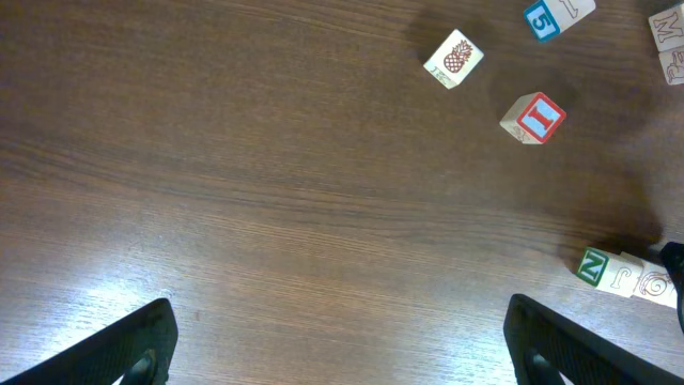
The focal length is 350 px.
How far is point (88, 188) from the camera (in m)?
0.32
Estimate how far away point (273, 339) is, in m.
0.34
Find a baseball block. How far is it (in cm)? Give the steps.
Location: (456, 57)
Opposite edges: (440, 48), (468, 73)
Size in pixels = √((468 − 440)² + (73 − 48)²) = 38 px
Real size ≈ 3.0 cm
Depth = focal length × real size / size in pixels = 350 × 3.0 / 38 = 27.6 cm
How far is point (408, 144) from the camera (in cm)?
30.6
